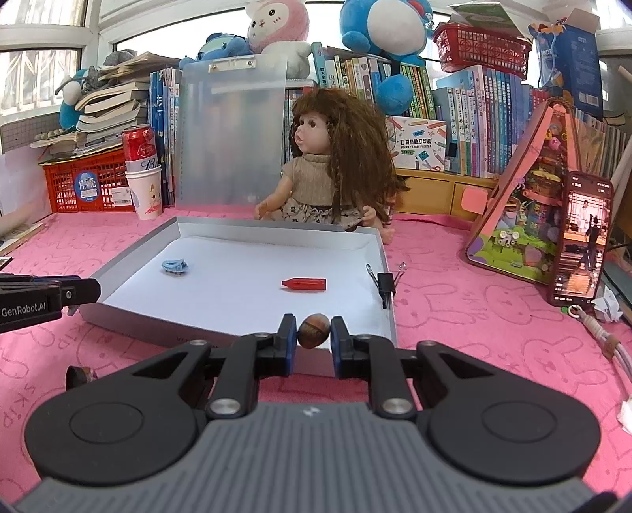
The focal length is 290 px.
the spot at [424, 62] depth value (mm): 512
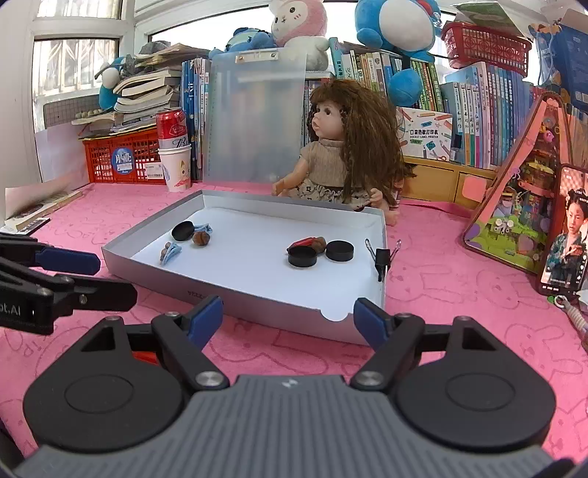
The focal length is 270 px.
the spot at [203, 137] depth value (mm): 581
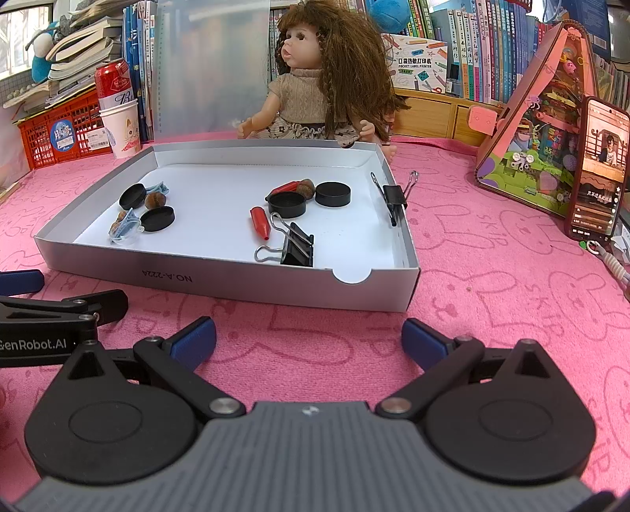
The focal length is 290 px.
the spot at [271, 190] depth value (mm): 292
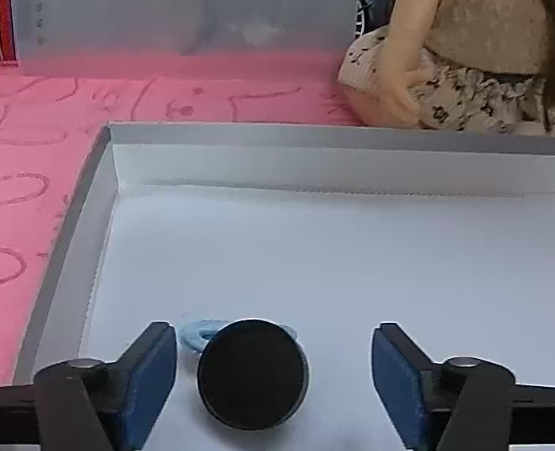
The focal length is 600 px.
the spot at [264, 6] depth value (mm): 378
